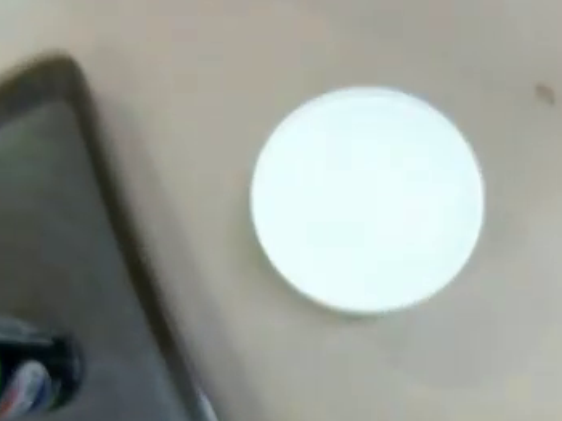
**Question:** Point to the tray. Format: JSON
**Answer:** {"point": [32, 209]}

